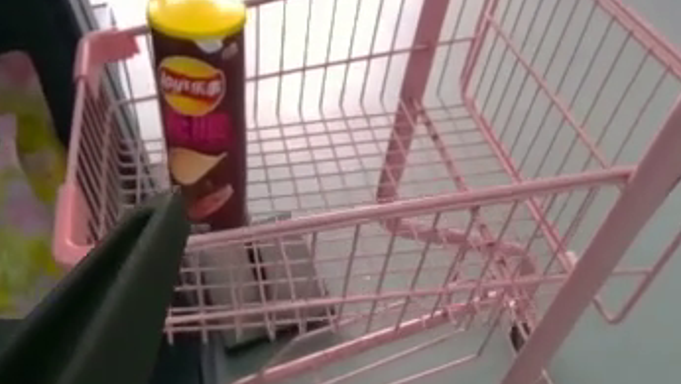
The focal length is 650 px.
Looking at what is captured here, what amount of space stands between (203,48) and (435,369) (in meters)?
0.817

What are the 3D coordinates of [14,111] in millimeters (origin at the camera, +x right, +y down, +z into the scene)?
(-320, -78, 660)

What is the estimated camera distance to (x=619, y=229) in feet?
1.418

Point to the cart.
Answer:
[622,213]

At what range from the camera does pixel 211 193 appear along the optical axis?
0.550 metres

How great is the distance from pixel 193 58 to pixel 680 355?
1.123m

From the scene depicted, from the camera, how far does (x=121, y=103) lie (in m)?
0.643

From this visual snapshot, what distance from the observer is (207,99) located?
48.9 cm

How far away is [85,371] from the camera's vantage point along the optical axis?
0.080 m

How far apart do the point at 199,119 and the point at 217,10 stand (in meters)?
0.081

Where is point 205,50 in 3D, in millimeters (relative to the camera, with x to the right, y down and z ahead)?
(-93, -97, 462)

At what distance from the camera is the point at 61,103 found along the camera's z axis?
2.293ft

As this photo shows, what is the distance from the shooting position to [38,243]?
2.061 feet

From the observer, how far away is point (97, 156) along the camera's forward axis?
55.1 centimetres
